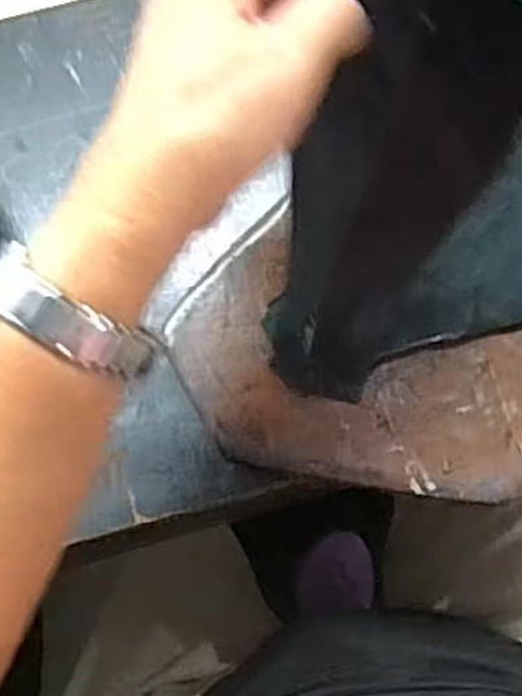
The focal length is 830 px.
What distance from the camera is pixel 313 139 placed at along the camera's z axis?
328 millimetres

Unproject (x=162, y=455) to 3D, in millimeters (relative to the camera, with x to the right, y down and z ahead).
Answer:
(-44, 50, 393)

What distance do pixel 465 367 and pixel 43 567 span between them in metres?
0.192

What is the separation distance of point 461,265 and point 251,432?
0.397 feet

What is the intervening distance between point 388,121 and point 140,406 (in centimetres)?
17.5

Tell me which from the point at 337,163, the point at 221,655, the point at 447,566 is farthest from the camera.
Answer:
the point at 221,655

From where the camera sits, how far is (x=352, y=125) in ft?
1.049

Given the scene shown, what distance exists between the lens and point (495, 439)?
355mm

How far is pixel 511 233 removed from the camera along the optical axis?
0.373m

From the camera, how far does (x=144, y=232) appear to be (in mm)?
262

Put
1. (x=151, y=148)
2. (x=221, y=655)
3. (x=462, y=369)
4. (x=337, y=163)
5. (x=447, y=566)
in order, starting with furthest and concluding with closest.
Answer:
(x=221, y=655) > (x=447, y=566) > (x=462, y=369) > (x=337, y=163) > (x=151, y=148)

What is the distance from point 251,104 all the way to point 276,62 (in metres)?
0.015

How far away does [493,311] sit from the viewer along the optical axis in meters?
0.366

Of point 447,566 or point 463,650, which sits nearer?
point 463,650

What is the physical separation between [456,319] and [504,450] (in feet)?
0.203

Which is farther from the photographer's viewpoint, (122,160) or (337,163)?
(337,163)

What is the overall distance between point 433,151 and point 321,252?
0.206ft

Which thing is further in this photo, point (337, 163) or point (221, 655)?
point (221, 655)

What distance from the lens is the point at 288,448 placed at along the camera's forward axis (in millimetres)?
367

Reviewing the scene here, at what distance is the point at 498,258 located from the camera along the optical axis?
14.60 inches

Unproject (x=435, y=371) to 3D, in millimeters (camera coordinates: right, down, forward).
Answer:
(80, 11, 367)

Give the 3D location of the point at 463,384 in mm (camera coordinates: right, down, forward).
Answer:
(92, 16, 364)

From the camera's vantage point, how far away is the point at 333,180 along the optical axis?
33.3 centimetres
